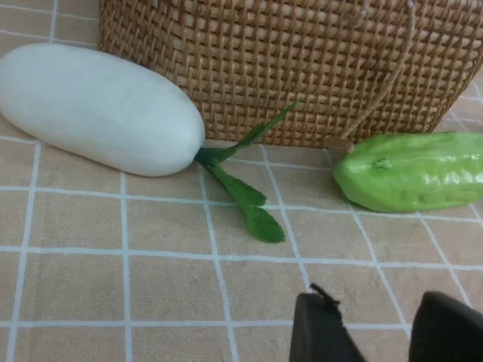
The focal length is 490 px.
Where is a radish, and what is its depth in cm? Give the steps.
Location: (96, 109)
Endpoints: (79, 155), (115, 56)
Apparent size = √((115 − 79)² + (155 − 56)²) = 105 px
Real size ≈ 6.3 cm
Depth = focal length × real size ÷ apparent size = 490 × 6.3 ÷ 105 = 29.4 cm
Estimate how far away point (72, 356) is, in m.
0.216
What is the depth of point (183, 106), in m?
0.294
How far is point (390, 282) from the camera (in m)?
0.297
